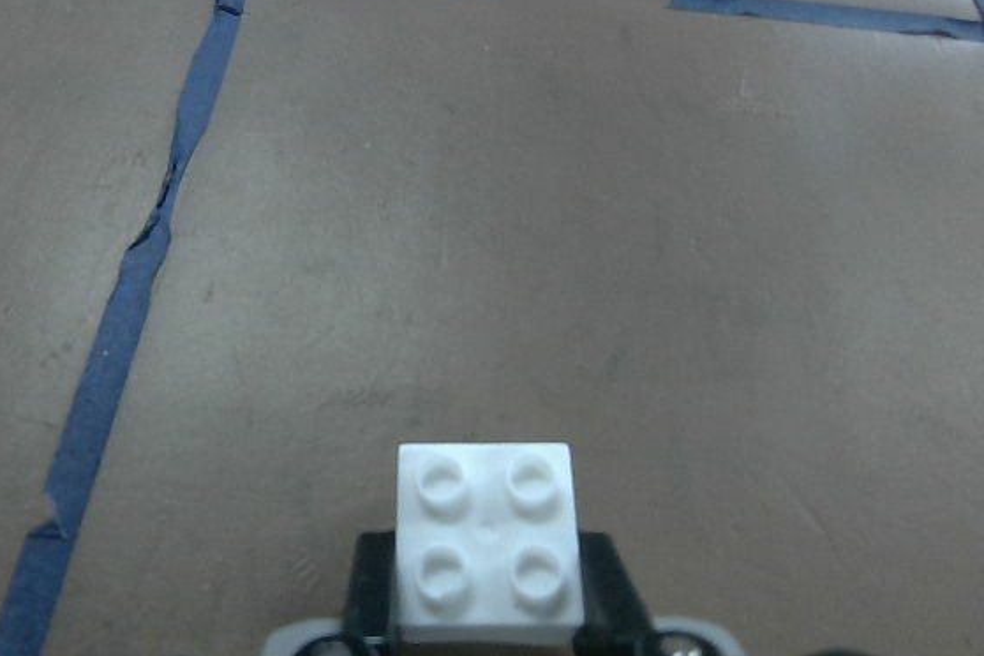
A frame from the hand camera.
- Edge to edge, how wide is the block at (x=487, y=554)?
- About 3.1 cm.
